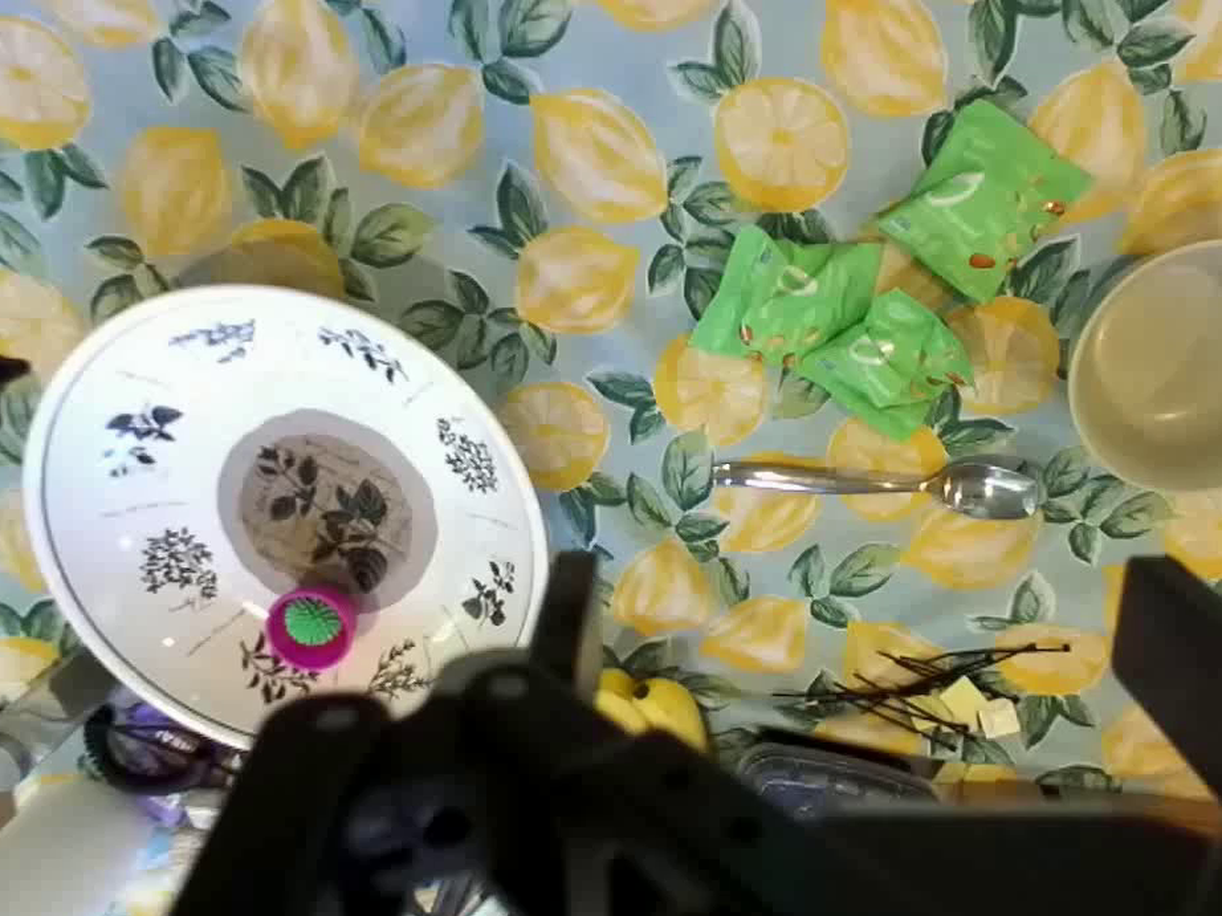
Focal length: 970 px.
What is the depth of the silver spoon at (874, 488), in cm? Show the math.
Real span ≈ 18.7 cm
Opposite edges: (749, 488), (1039, 488)
Span in the image = 1039 − 749 = 290 px
Distance from the camera = focal length × real span / span in the image = 970 × 18.7 / 290 = 62.5 cm
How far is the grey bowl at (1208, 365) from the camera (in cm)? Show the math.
Real span ≈ 14.1 cm
Opposite edges: (1206, 241), (1206, 489)
Span in the image = 489 − 241 = 248 px
Distance from the camera = focal length × real span / span in the image = 970 × 14.1 / 248 = 55.1 cm
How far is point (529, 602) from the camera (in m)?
0.632
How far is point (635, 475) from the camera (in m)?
0.647
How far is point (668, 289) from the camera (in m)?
0.600
